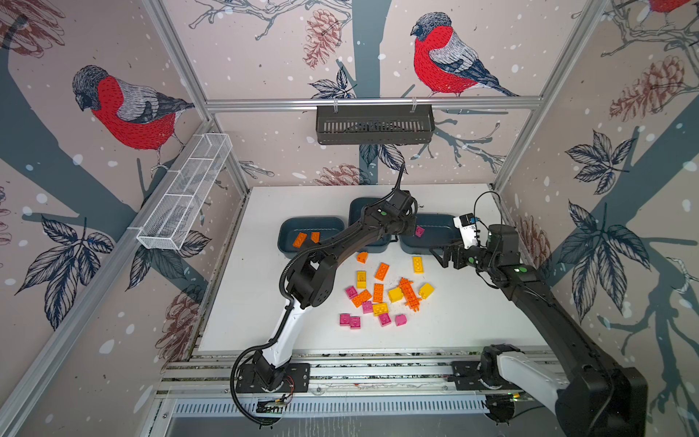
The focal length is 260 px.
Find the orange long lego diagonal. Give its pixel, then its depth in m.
(364, 295), 0.897 m
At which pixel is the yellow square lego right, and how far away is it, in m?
(425, 292), 0.896 m
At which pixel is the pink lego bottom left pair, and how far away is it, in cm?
(355, 322), 84.9 cm
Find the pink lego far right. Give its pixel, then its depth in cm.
(401, 319), 84.3 cm
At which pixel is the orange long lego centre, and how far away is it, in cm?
(378, 287), 92.2 cm
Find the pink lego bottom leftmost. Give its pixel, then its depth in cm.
(344, 319), 84.3 cm
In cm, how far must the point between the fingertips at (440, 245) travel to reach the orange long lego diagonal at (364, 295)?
30.4
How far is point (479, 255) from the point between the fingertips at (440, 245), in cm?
14.5
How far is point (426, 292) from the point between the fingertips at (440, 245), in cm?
19.2
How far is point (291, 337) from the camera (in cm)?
61.0
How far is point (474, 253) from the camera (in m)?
0.699
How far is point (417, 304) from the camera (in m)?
0.874
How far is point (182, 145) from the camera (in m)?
0.877
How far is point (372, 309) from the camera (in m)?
0.861
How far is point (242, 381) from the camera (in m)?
0.738
